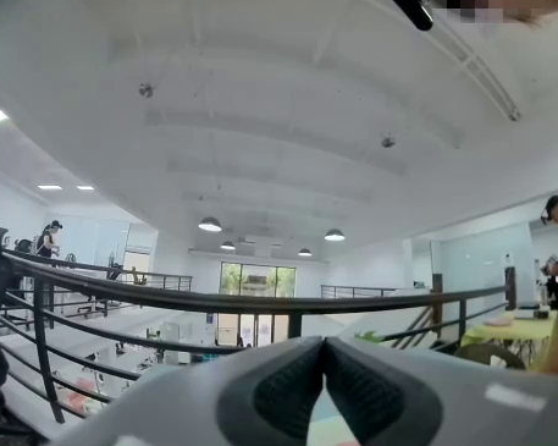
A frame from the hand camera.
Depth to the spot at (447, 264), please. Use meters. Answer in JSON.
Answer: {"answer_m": 3.637}
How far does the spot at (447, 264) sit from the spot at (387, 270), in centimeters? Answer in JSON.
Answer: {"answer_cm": 182.3}
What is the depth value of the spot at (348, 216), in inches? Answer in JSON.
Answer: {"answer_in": 240.7}
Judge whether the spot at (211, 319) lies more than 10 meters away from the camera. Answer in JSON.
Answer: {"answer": false}
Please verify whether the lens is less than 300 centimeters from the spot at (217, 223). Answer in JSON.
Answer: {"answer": false}
